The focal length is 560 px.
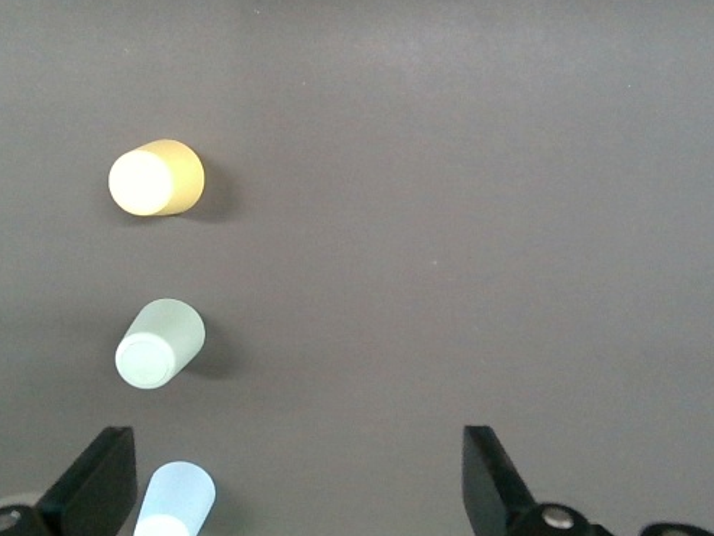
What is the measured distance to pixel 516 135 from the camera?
0.570m

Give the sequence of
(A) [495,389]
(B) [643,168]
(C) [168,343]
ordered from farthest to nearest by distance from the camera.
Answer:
(A) [495,389] → (B) [643,168] → (C) [168,343]

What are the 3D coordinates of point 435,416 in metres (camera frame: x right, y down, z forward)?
(0.087, 0.166, 0.637)

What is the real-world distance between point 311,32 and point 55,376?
456mm

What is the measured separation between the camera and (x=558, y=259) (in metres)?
0.604

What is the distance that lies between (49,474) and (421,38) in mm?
626

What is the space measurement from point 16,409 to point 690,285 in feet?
2.463

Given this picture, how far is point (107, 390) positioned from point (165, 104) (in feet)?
1.041

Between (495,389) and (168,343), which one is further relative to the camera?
(495,389)

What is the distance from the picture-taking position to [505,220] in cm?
59.0

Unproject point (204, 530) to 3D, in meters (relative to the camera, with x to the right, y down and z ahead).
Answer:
(-0.179, 0.308, 0.653)

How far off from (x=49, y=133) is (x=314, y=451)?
442mm

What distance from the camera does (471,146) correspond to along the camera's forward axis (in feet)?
1.869

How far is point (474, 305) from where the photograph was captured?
2.000 ft

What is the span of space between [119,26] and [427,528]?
0.641 meters

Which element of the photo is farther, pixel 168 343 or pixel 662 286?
pixel 662 286

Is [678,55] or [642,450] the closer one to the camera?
[678,55]

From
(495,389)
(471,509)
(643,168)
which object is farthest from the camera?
(495,389)

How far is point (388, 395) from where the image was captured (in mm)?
627

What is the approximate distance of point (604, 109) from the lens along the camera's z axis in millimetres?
570

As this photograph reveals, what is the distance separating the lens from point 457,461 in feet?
2.139

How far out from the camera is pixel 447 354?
0.621 meters

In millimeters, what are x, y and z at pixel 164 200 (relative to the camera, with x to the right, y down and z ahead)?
(-171, -60, 483)
